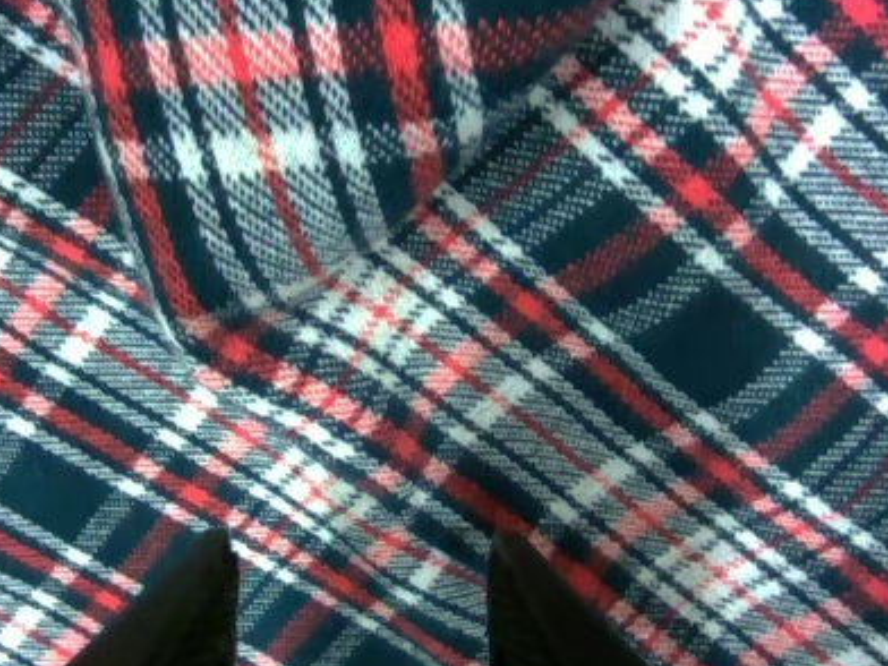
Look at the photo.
tool-frame move to the plaid cloth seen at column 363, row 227 (m)	right by 0.000, up by 0.037 and forward by 0.026
